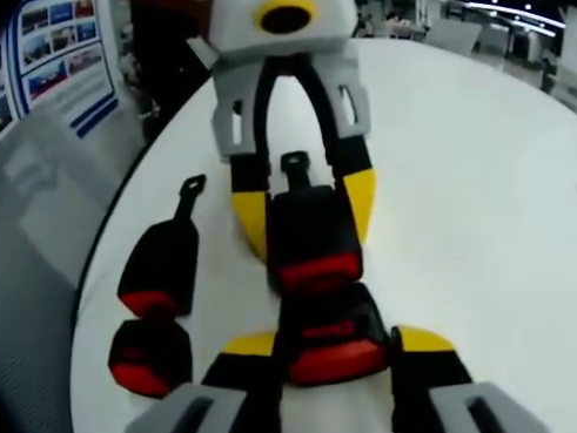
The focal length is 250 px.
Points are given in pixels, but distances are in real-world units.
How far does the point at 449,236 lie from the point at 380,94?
1.055ft

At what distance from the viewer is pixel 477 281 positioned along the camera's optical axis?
12.2 centimetres

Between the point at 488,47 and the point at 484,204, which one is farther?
the point at 488,47

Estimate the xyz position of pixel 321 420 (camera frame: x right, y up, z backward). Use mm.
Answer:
(11, -100, -90)

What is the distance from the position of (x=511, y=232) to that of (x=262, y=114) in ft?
0.684

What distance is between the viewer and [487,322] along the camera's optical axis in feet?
0.334

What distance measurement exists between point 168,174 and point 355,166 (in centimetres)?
23.8

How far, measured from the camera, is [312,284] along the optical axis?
126mm

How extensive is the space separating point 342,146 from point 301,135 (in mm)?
158

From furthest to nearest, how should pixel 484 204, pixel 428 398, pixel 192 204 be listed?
pixel 192 204, pixel 484 204, pixel 428 398

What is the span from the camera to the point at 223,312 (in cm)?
14.4

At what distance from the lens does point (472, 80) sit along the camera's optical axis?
46.2 centimetres

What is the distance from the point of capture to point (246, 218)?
0.498 feet

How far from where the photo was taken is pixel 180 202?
0.749 ft

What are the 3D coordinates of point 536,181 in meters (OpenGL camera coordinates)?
(0.273, 0.044, -0.171)

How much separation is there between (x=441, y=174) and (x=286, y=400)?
8.79 inches

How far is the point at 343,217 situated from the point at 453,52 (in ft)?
4.633

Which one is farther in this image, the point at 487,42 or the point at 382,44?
the point at 487,42

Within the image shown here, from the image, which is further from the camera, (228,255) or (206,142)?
(206,142)

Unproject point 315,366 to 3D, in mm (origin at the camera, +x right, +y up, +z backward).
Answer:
(9, -61, -87)

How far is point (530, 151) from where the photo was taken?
0.210 metres

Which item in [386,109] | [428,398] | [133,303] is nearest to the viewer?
[428,398]

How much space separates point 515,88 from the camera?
44.5 cm
